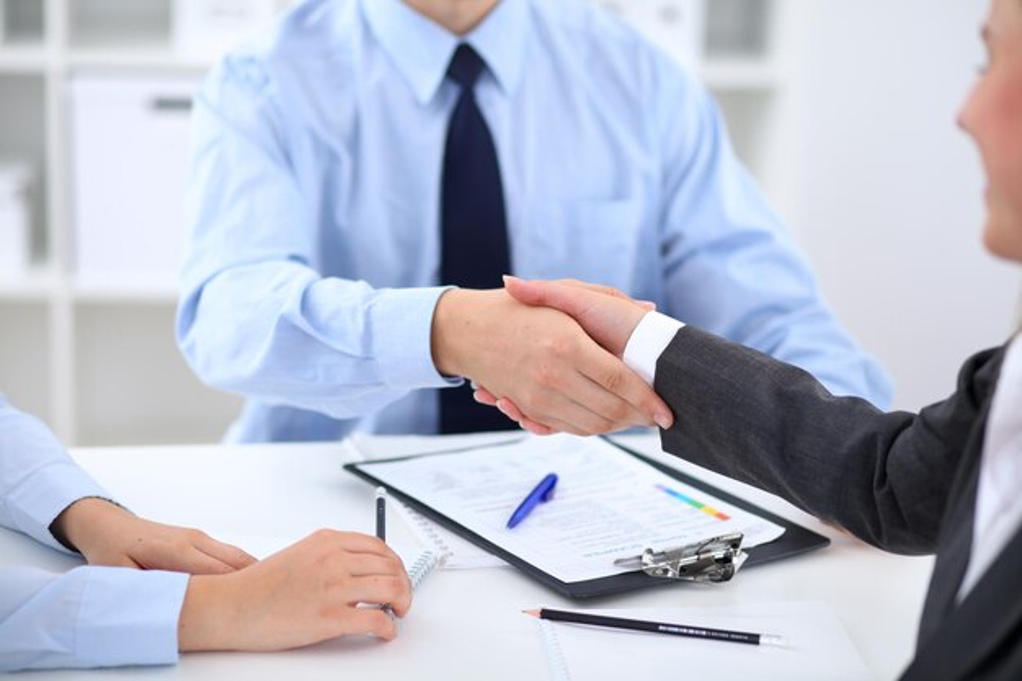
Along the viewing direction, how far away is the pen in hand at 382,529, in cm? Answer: about 143.6 centimeters
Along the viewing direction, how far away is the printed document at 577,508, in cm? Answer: about 154.9 centimeters
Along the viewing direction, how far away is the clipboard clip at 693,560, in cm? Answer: about 142.3 centimeters
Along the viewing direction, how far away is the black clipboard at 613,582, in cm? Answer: about 140.0 centimeters
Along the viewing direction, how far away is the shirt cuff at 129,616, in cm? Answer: about 129.2 centimeters
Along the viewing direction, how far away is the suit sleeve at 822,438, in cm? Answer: about 138.0 centimeters
